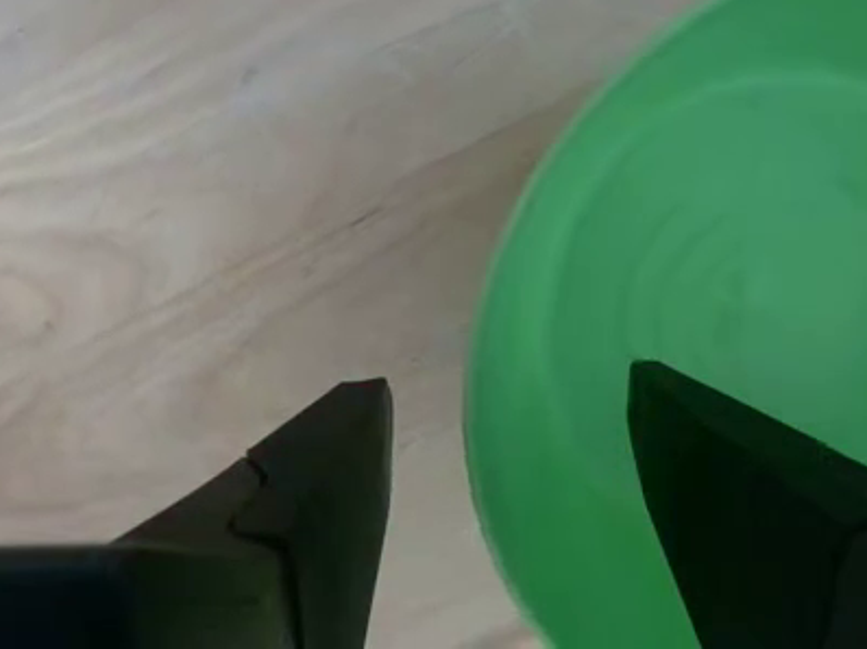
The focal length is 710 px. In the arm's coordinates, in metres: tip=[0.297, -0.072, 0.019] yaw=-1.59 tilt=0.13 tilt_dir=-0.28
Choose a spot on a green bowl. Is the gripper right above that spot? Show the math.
Green bowl: at (822, 223)
Where the gripper would land: (490, 339)
Offset right in the image: about 0.063 m
Offset up in the image: about 0.021 m
Image right, in the arm's axes = (cos(yaw), sin(yaw)) = (cos(-1.59), sin(-1.59)) = (-0.019, -1.000)
Image up, in the arm's axes = (-sin(yaw), cos(yaw)) = (1.000, -0.019)
Move = offset right * image right + offset up * image up = 0.063 * (-0.019, -1.000) + 0.021 * (1.000, -0.019) = (0.020, -0.063) m
New position = tip + move = (0.297, -0.072) + (0.020, -0.063) = (0.317, -0.135) m
Length of the move = sqrt(0.020^2 + (-0.063)^2) = 0.066 m
Lined up (within 0.02 m)? 0.066 >= 0.02, so no
